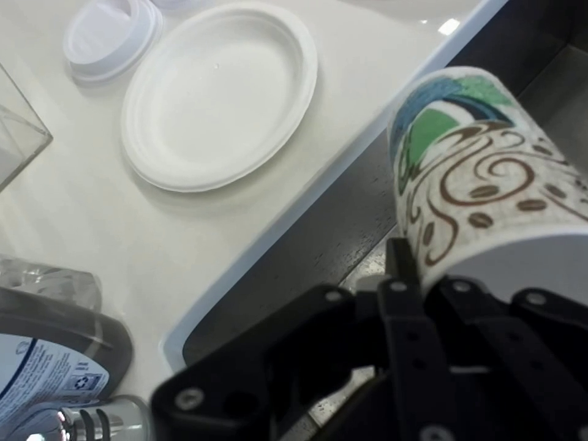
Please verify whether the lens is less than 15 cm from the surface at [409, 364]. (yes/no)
Yes

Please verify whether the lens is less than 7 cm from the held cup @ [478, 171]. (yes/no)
No

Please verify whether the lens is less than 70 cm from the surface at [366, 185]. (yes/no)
Yes

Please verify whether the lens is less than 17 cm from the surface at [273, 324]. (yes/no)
Yes

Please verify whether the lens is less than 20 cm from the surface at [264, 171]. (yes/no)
No

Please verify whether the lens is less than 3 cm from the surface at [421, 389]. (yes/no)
No

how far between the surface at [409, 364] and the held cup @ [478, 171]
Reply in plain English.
That's roughly 7.6 cm.

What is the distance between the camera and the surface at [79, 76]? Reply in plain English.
37.8 cm or so.

